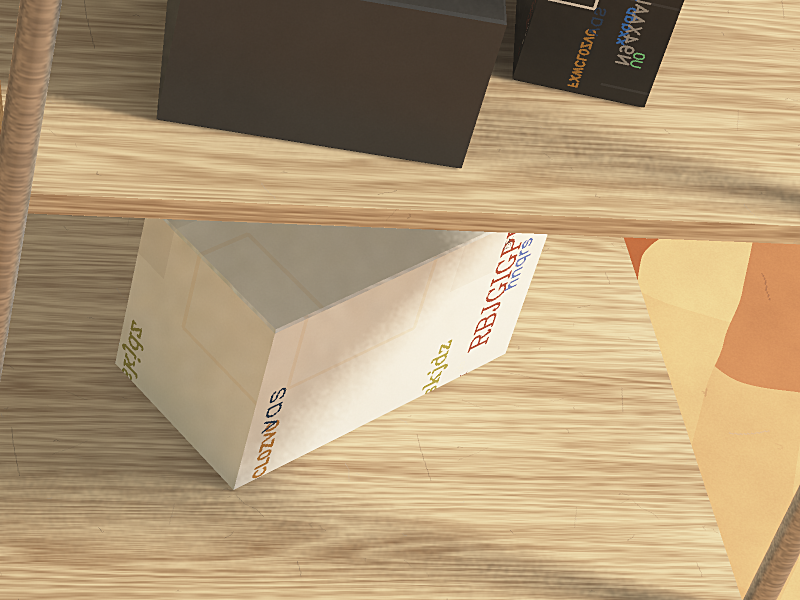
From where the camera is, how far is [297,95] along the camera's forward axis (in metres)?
0.706

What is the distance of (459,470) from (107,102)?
0.791ft

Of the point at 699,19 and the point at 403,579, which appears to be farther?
the point at 403,579

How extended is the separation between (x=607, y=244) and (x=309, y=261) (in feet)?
0.634

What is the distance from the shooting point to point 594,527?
35.21 inches

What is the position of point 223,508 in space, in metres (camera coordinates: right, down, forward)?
(-0.059, 0.070, 0.864)

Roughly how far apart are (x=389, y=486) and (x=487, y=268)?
82mm

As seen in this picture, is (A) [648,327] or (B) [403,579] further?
(A) [648,327]

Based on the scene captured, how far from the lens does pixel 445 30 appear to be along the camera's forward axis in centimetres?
69.0

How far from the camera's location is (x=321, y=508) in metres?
0.873

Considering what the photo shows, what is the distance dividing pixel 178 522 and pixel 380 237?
0.380ft

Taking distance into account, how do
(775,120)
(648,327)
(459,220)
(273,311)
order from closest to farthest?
(459,220)
(775,120)
(273,311)
(648,327)

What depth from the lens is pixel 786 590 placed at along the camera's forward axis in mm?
903

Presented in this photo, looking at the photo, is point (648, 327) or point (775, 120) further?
point (648, 327)

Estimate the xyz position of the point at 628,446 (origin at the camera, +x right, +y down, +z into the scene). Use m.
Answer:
(0.082, 0.053, 0.926)

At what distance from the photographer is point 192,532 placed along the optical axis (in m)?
0.853

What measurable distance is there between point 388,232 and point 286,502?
0.321 ft

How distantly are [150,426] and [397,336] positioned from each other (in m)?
0.090

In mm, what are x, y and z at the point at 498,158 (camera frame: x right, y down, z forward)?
(28, -40, 733)

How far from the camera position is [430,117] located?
0.712 meters

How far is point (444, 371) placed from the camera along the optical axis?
0.920 m

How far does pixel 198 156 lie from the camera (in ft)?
2.315

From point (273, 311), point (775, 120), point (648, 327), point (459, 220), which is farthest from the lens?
point (648, 327)
